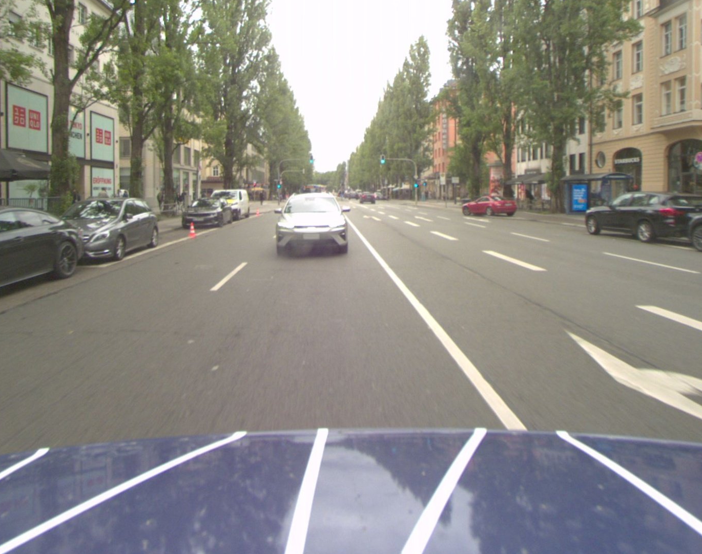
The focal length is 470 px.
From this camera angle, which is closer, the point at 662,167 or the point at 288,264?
the point at 288,264

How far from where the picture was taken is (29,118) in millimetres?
24983

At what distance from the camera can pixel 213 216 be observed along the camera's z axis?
20893 mm

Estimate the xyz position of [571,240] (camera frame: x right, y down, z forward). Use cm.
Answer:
(732, -133, 1611)

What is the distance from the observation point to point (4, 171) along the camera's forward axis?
1517cm

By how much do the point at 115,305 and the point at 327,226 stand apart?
576 cm

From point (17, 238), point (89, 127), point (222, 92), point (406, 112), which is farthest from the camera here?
point (406, 112)

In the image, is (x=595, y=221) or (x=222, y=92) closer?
(x=595, y=221)

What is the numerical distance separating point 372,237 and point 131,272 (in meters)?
8.20

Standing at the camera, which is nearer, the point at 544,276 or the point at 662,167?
the point at 544,276

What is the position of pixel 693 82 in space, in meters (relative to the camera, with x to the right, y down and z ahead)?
(20.99, -12.07, 28.41)

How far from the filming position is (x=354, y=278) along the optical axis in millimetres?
8856

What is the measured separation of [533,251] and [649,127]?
28888 millimetres

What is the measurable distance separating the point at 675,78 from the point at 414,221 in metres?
21.3

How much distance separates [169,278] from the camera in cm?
922

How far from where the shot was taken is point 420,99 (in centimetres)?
7485

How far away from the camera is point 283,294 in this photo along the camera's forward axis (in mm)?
7764

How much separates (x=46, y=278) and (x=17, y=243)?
1091 millimetres

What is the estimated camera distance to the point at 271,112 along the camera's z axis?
44.7 metres

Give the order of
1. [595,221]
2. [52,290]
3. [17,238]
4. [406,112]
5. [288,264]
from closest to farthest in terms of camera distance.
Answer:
[17,238]
[52,290]
[288,264]
[595,221]
[406,112]

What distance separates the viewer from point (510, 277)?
29.0 ft

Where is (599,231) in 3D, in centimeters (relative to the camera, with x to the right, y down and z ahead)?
(917, -181, 1790)

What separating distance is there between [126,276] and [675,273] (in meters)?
11.0
